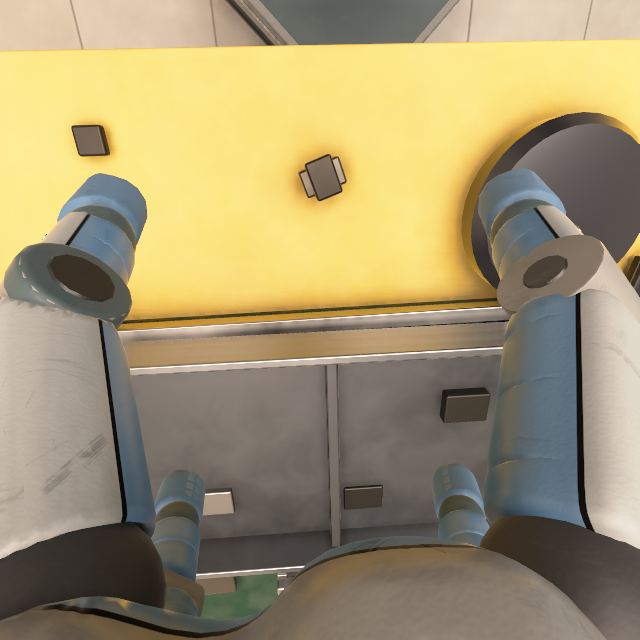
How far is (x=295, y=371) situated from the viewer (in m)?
0.32

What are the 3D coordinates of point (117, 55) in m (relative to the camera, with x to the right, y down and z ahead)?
(-0.136, -0.177, 0.248)

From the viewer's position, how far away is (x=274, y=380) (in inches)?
12.59

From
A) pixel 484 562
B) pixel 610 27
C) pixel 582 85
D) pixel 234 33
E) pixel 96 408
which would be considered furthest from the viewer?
pixel 610 27

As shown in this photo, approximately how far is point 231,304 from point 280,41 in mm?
613

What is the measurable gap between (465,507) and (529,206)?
12.1 cm

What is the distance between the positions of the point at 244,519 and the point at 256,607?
205mm

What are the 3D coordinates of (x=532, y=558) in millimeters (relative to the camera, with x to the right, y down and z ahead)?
(25, 29, 44)

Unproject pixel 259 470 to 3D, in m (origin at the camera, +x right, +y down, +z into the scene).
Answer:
(-0.059, 0.146, 0.359)

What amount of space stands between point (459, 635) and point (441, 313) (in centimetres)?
31.0

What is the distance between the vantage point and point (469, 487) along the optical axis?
0.17 meters

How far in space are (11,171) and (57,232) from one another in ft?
0.87

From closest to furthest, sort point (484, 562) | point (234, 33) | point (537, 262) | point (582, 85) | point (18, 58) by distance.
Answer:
point (484, 562)
point (537, 262)
point (18, 58)
point (582, 85)
point (234, 33)

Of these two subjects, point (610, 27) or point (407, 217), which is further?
point (610, 27)

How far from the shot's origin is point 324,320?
1.028ft

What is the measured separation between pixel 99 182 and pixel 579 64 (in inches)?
13.42

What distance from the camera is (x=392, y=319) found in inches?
12.51

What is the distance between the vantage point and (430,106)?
10.92 inches

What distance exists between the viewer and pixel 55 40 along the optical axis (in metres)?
0.83

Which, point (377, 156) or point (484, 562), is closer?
point (484, 562)

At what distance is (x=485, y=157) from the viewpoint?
0.970 ft

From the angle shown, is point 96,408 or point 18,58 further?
point 18,58

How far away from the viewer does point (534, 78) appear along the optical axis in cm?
27.6
